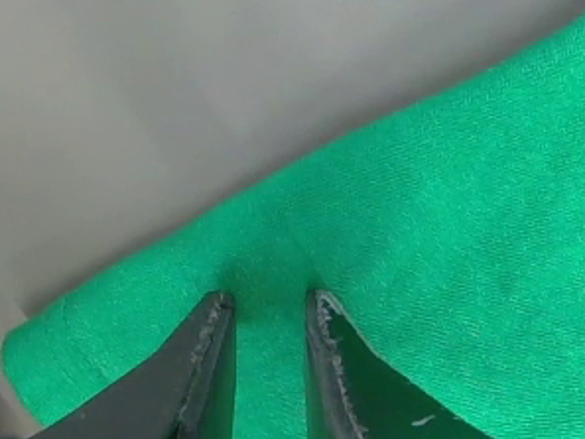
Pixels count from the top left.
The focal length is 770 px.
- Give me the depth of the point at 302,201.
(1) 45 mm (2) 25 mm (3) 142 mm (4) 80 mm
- 3
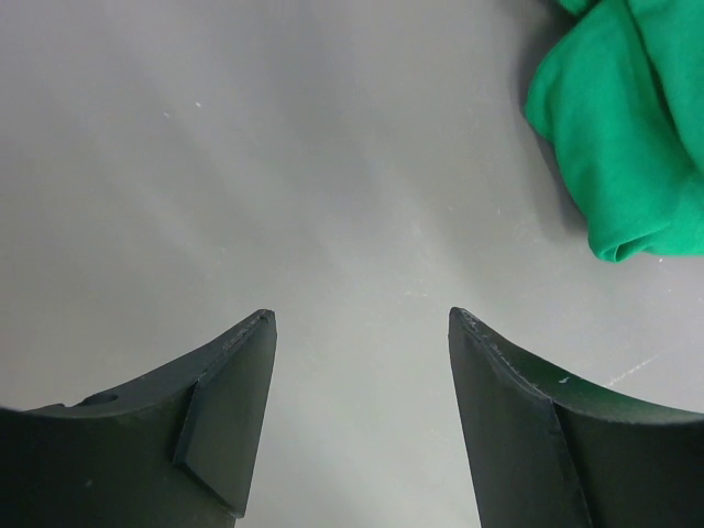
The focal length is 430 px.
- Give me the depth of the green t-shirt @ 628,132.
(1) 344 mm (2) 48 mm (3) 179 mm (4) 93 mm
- 3
